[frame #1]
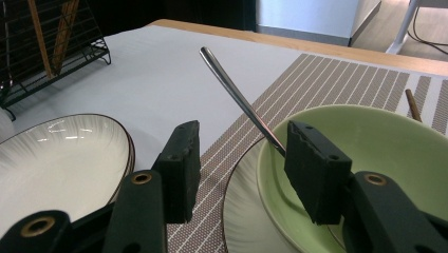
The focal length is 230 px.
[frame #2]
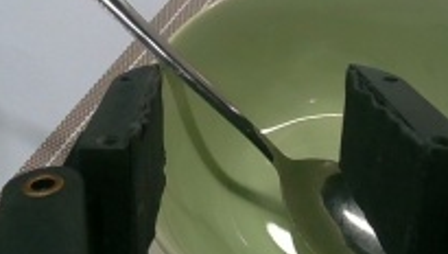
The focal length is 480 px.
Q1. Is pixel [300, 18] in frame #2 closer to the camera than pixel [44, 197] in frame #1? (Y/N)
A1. Y.

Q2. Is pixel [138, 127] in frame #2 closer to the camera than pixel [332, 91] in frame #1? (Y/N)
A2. Y.

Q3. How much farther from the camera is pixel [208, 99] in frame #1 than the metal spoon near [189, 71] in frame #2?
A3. 172 mm.

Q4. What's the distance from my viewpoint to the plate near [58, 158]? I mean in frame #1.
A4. 262 mm.

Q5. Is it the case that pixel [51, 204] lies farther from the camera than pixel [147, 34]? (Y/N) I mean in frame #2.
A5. N.

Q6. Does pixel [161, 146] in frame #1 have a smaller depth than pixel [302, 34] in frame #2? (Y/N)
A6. N.

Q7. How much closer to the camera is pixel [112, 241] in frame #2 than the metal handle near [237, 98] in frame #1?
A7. 78 mm.

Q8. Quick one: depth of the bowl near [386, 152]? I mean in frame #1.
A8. 169 mm.

